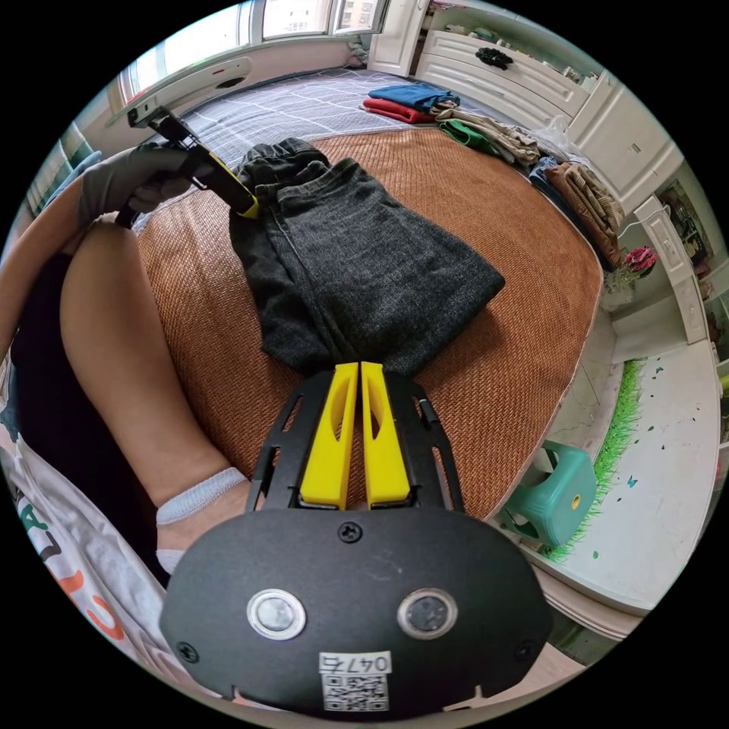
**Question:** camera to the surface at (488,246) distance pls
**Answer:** 26 cm.

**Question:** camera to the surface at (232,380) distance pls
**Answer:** 18 cm.

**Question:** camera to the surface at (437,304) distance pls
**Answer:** 18 cm.

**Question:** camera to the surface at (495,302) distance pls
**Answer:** 23 cm.

